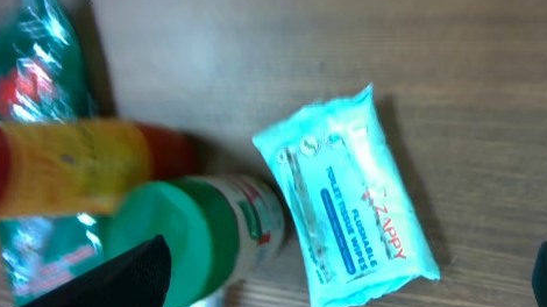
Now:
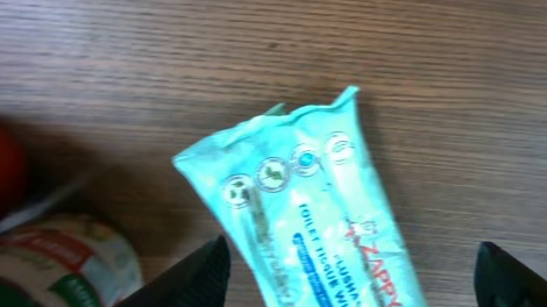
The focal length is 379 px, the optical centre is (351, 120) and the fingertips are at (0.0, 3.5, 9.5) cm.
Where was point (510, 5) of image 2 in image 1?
[504, 18]
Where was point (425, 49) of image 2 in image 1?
[433, 59]
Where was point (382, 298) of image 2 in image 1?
[389, 248]
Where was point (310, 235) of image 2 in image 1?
[334, 191]
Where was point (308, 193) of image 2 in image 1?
[334, 160]
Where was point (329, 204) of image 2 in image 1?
[350, 170]
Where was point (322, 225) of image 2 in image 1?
[343, 186]
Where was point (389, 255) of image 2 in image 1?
[397, 215]
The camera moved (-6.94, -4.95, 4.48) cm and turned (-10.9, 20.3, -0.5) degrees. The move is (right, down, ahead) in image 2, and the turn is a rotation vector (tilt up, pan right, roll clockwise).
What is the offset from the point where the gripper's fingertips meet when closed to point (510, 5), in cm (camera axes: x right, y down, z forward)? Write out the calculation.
Match in image 1: (504, 18)
Lens distortion: small
Without the rotation = (504, 18) rotated by (10.9, -20.3, 0.5) degrees = (368, -53)
Disparity in x = 368 - 510 = -142 px
Pixels from centre = 368 - 351 = 17 px
Depth = (focal length × move right - pixels from centre × move ahead) / disparity = (379 × (-6.94) - 17 × 4.48) / (-142) = (-2630.26 - 76.16) / (-142) = -2706.42 / (-142) = 19.1 cm
Right of the camera = (x - centre x) × depth / focal length = (510 - 351) × 19.1 / 379 = 8.0 cm
Down from the camera = (y - centre y) × depth / focal length = (5 - 120) × 19.1 / 379 = -5.8 cm
Offset = (right, down, depth) - fingertips = (8.0, -5.8, 19.1) - (0.0, 3.5, 9.5) = (8.0, -9.3, 9.6) cm
Is that point where the fingertips would close? no
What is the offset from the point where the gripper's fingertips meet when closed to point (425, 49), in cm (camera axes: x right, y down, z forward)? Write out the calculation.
Match in image 1: (433, 59)
Lens distortion: small
Without the rotation = (433, 59) rotated by (10.9, -20.3, 0.5) degrees = (298, -17)
Disparity in x = 298 - 425 = -127 px
Pixels from centre = 298 - 351 = -53 px
Depth = (focal length × move right - pixels from centre × move ahead) / disparity = (379 × (-6.94) - (-53) × 4.48) / (-127) = (-2630.26 - (-237.44)) / (-127) = -2392.82 / (-127) = 18.8 cm
Right of the camera = (x - centre x) × depth / focal length = (425 - 351) × 18.8 / 379 = 3.7 cm
Down from the camera = (y - centre y) × depth / focal length = (49 - 120) × 18.8 / 379 = -3.5 cm
Offset = (right, down, depth) - fingertips = (3.7, -3.5, 18.8) - (0.0, 3.5, 9.5) = (3.7, -7.0, 9.3) cm
Is that point where the fingertips would close? no
